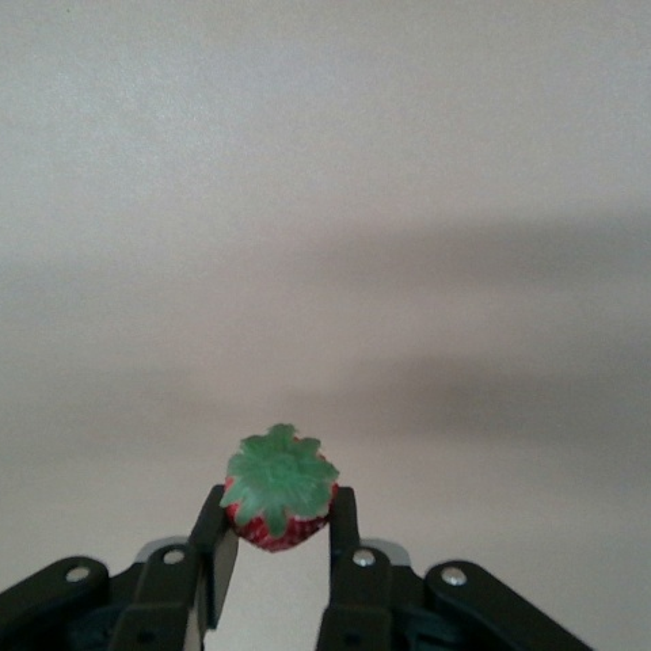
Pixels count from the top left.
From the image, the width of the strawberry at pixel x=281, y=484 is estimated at 2.9 cm.
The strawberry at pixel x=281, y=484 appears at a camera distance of 13.6 cm.
